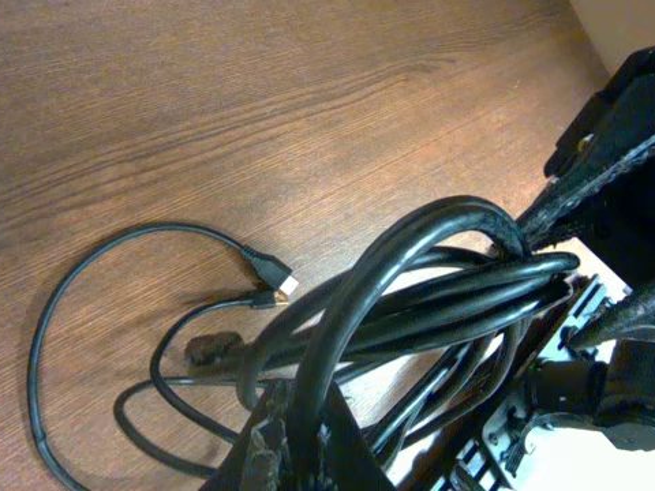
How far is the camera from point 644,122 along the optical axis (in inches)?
5.52

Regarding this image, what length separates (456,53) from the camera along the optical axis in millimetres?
559

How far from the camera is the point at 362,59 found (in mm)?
471

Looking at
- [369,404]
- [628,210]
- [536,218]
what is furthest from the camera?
[369,404]

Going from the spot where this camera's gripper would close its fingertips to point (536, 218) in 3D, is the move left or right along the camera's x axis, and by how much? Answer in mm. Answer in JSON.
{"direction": "right", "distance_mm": 69}

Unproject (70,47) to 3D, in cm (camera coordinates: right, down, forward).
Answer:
(-19.1, -14.7, 31.9)

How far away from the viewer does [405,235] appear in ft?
0.281

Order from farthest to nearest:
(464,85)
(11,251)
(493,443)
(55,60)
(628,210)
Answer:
(464,85), (493,443), (55,60), (11,251), (628,210)

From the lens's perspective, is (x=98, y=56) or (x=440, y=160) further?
(x=440, y=160)

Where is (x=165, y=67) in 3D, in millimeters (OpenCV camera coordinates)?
(-132, -145, 354)

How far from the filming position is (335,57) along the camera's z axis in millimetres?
452

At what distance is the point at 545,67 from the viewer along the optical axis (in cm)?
66.4

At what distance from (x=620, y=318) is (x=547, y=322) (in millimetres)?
434

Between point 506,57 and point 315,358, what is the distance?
65.5 cm

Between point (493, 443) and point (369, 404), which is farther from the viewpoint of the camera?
point (493, 443)

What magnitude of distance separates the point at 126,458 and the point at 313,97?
33.6 cm

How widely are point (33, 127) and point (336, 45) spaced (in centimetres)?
29.4

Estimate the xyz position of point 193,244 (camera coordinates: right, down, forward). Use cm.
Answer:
(-10.2, -0.1, 33.2)

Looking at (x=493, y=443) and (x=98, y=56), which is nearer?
(x=98, y=56)

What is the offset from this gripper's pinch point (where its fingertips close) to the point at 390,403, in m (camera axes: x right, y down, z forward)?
(0.059, 0.103, 0.292)

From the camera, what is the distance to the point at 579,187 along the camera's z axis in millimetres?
137

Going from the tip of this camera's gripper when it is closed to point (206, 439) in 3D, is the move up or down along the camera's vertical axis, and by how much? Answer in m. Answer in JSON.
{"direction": "down", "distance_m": 0.101}

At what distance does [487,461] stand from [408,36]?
458 millimetres

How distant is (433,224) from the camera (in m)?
0.088

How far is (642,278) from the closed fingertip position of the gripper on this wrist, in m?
0.152

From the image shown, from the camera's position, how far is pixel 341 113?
0.438m

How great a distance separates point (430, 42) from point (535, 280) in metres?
0.499
